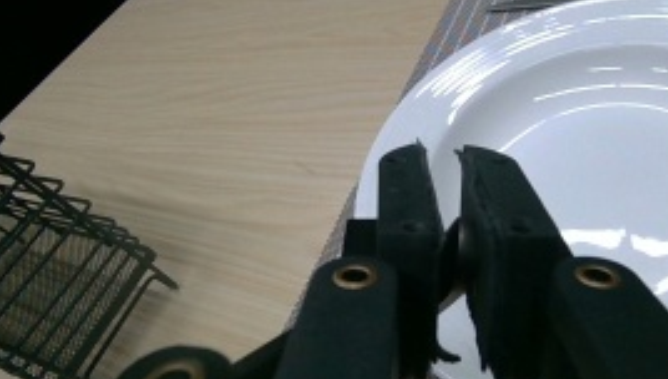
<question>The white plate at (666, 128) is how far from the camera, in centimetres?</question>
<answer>23.2 centimetres</answer>
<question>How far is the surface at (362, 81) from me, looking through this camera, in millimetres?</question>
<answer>377 millimetres</answer>
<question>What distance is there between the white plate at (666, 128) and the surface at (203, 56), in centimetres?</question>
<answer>40.7 centimetres</answer>
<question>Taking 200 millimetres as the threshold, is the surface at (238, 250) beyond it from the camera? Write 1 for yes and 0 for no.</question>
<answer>1</answer>
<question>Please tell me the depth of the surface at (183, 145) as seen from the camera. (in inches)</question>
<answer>16.9 inches</answer>
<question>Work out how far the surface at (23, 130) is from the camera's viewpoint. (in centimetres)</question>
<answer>59.3 centimetres</answer>
